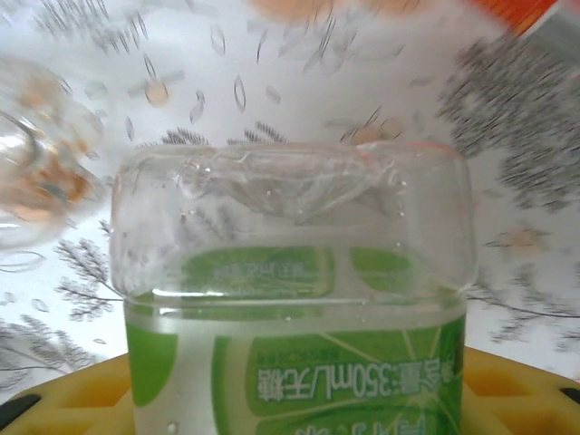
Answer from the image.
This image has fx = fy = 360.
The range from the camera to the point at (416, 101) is 14.6 cm.
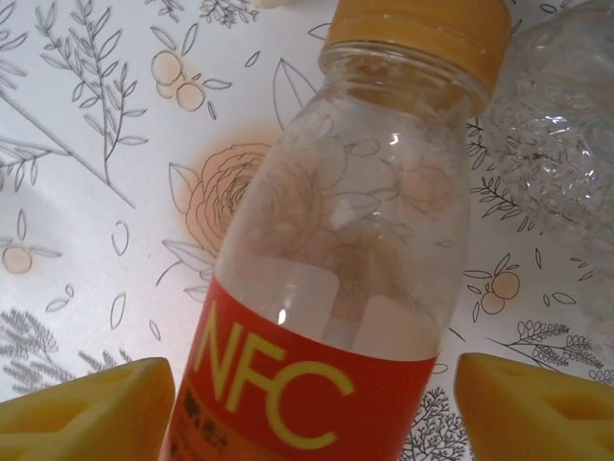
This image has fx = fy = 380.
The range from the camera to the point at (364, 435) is 7.2 cm.
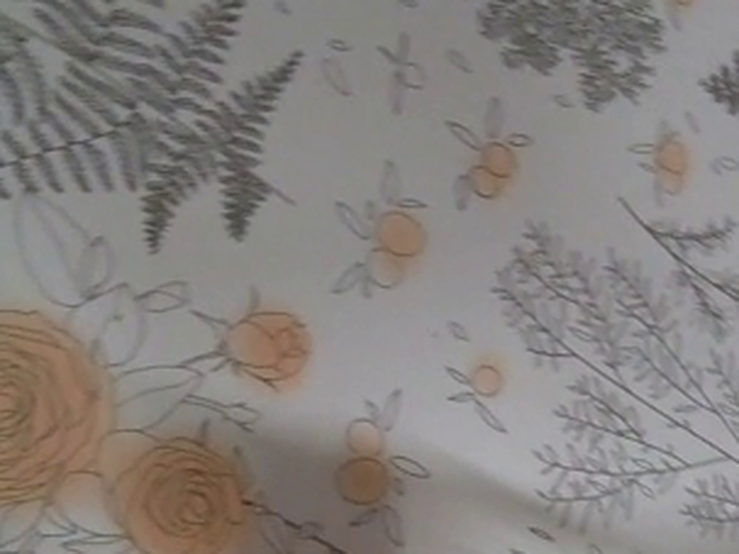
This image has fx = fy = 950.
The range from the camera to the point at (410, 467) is 22.9 cm.
